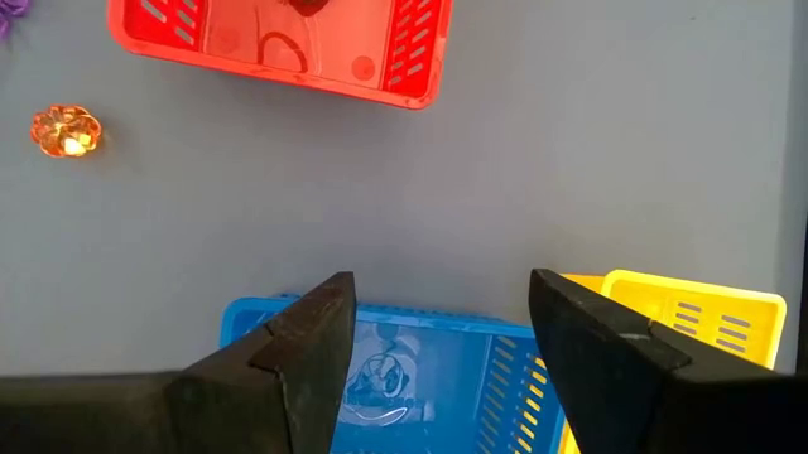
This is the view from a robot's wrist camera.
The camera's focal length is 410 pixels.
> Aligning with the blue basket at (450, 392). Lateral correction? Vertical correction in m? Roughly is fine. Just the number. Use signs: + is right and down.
+0.02, +0.12
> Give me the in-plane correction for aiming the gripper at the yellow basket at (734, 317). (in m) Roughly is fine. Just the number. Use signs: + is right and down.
+0.18, +0.07
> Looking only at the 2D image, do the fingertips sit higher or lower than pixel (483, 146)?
lower
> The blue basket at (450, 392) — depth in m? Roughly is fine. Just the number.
0.23
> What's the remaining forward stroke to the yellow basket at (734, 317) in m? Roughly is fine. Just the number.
0.10
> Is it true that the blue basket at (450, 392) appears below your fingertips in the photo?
yes
